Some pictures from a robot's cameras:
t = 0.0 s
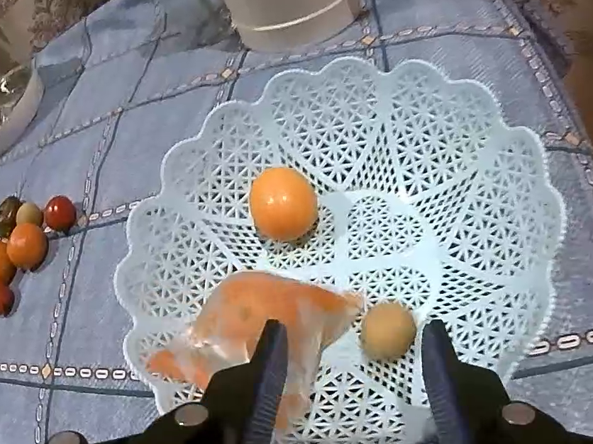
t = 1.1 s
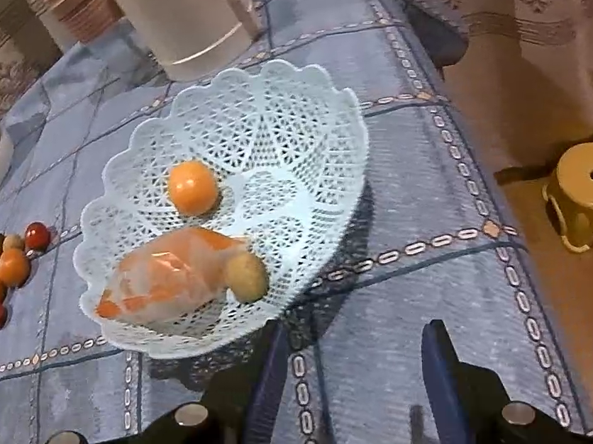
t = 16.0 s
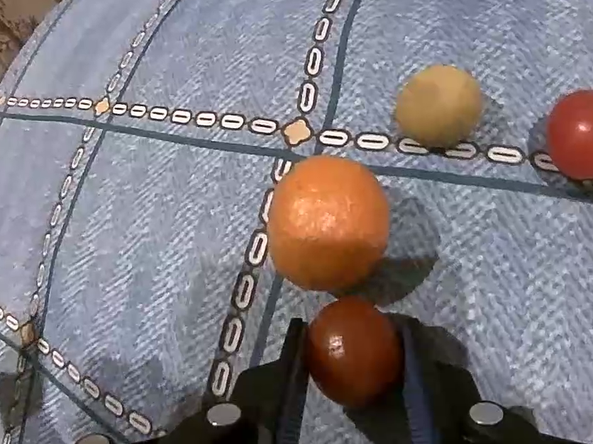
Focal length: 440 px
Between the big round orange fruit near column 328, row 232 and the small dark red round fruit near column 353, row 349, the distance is 32mm.
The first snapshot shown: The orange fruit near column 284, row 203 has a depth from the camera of 230mm.
